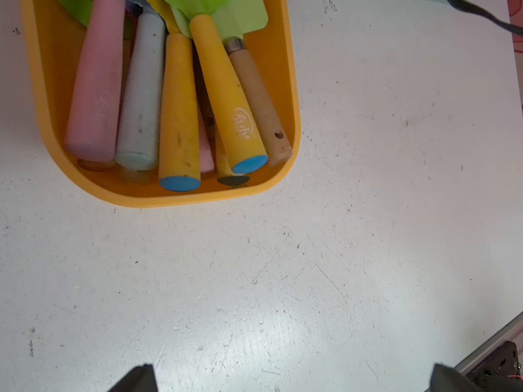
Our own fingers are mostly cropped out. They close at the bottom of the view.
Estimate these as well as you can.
(1) Is the gripper to the left of the yellow handle at 243,144 in the image? (yes/no)
Solution: no
(2) My camera shows the yellow handle at 243,144; should I move up or down in this frame to point straight at it? Tell me briefly.
Solution: Shift up.
(3) How far is the yellow handle at 243,144 in front of your fingers, counting only the gripper's forward direction? Tell me briefly.
Solution: Around 5.2 inches forward.
